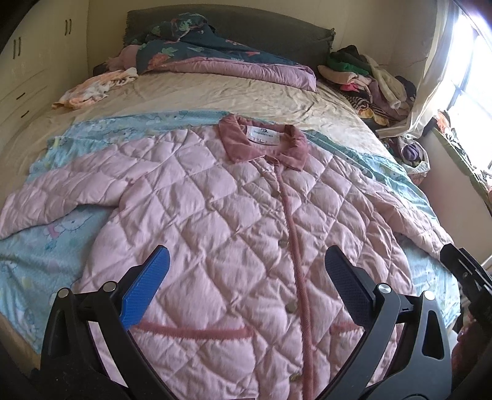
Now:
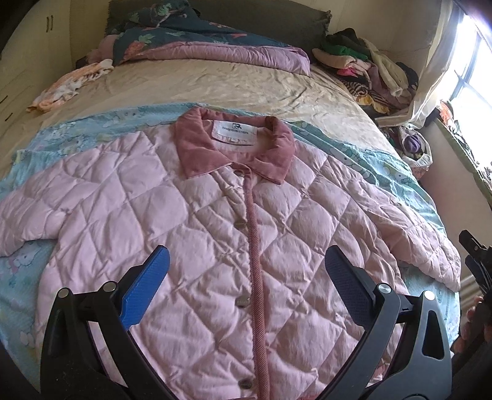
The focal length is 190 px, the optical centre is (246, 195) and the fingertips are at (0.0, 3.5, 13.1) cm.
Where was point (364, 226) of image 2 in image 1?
[363, 202]
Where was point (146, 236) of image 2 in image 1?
[207, 200]
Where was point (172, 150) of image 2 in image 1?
[219, 144]
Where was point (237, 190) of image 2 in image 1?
[271, 172]
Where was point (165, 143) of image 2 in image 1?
[213, 138]
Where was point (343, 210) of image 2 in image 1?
[347, 191]
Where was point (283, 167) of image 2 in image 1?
[301, 160]
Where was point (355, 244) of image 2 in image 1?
[357, 214]
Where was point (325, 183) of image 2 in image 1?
[332, 173]
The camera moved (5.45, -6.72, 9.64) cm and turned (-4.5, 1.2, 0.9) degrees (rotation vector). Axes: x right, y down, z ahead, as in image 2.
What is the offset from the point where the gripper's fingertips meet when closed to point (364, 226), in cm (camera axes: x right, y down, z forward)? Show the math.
In image 1: (363, 202)
Lens distortion: too large to triangulate
Depth by eye ≈ 26.5 cm
Right of the camera ≈ 19.4 cm
Down from the camera ≈ 4.9 cm
From the fingertips = (right, down, depth) − fingertips = (19.4, 4.9, 26.5) − (0.0, 3.5, 13.1) = (19.4, 1.4, 13.4) cm
Would closing now pinch that exact spot? no
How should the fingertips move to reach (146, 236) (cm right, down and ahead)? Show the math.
In image 1: (207, 200)
Lens distortion: too large to triangulate
Depth by eye ≈ 20.6 cm
Right of the camera ≈ -12.2 cm
Down from the camera ≈ 5.0 cm
From the fingertips = (right, down, depth) − fingertips = (-12.2, 5.0, 20.6) − (0.0, 3.5, 13.1) = (-12.2, 1.5, 7.5) cm
Would closing now pinch that exact spot? no
